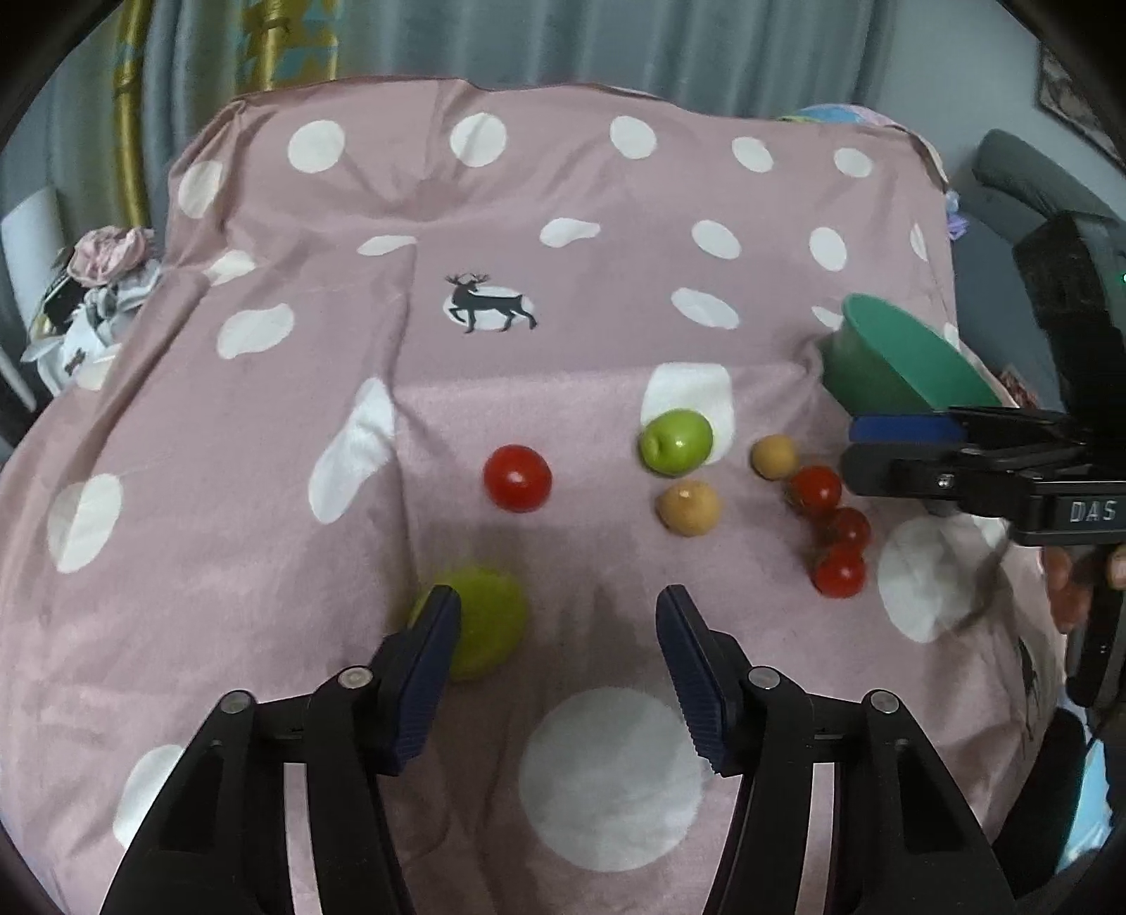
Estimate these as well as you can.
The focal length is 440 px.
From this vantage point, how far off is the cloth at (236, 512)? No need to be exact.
The depth is 7in.

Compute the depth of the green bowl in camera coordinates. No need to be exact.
I'd say 8in.

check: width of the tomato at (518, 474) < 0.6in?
Nope

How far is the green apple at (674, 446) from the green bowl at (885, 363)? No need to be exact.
I'd say 6in.

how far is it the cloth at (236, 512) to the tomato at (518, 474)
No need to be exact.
It's about 6in.

